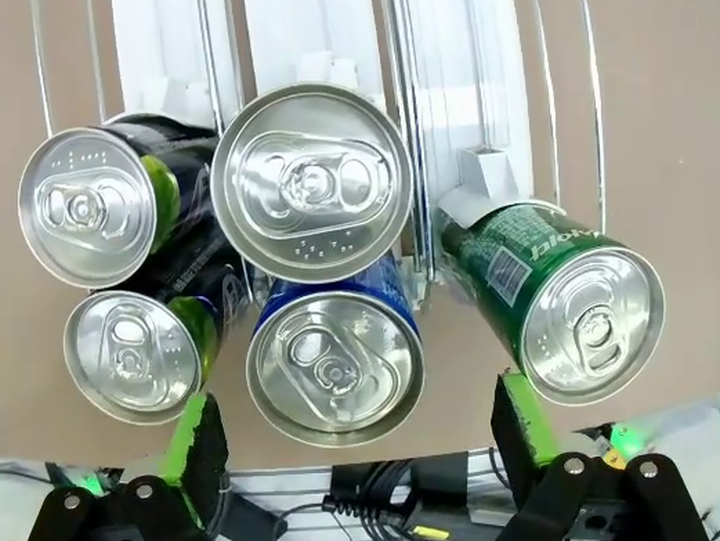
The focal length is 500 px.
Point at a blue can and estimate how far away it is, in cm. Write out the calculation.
Pixel: (336, 354)
Edge pixels: (247, 379), (419, 338)
Span in pixels = sqrt((419 - 247)**2 + (379 - 338)**2) = 177 px
Physical span ~ 5.0 cm
Depth = focal length * physical span / span in pixels = 500 * 5.0 / 177 = 14.1 cm
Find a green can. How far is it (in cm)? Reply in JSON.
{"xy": [570, 299], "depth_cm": 12.7}
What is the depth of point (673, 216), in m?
0.26
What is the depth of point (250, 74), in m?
0.24
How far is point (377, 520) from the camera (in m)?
0.47
